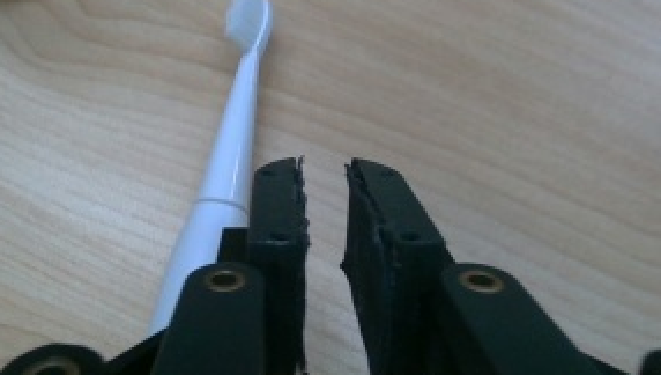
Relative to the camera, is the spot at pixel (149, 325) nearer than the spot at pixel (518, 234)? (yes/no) yes
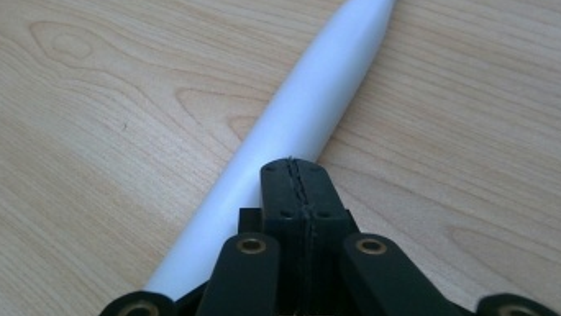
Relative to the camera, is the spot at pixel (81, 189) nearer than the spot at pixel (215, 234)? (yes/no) no
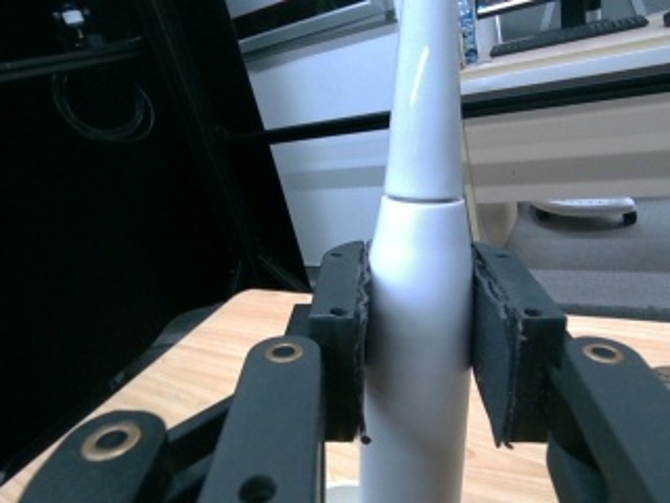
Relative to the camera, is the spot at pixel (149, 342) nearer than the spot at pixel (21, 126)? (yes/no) no
